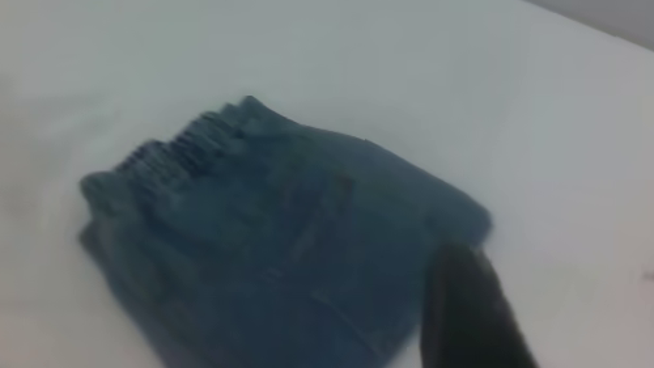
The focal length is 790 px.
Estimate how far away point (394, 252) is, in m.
0.617
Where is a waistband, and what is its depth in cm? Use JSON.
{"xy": [177, 153], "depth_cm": 65.3}
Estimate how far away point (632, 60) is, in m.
0.758
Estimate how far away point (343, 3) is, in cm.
80.8
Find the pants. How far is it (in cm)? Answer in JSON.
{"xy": [281, 245], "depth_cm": 61.5}
